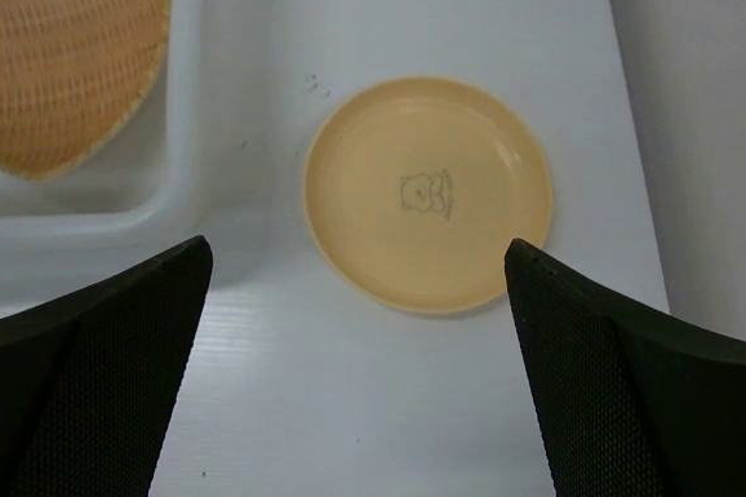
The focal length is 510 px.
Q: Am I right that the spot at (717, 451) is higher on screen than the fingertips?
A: no
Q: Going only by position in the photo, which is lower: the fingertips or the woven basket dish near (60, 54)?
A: the fingertips
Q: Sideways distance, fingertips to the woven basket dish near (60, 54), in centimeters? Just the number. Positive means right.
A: -25.2
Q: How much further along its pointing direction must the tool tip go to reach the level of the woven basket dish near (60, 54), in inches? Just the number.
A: 10.2
